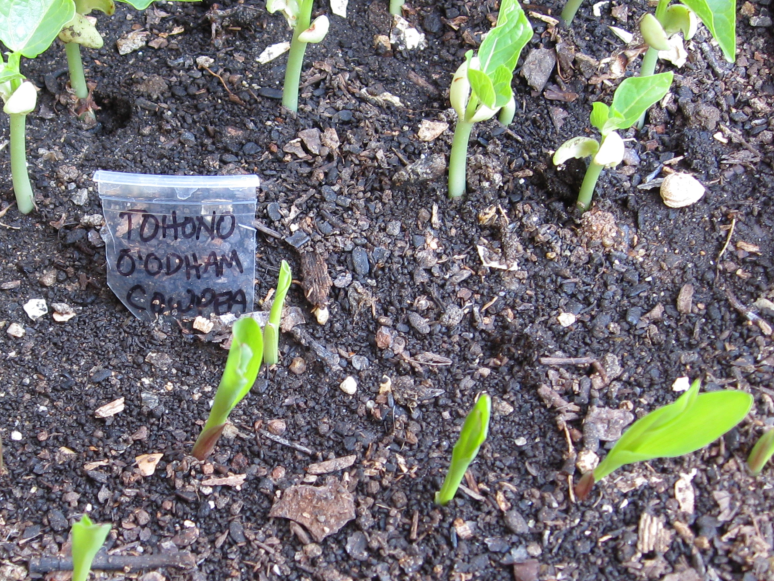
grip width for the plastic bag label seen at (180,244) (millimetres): 55
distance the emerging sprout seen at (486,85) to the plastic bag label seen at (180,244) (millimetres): 116
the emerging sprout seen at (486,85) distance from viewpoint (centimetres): 50
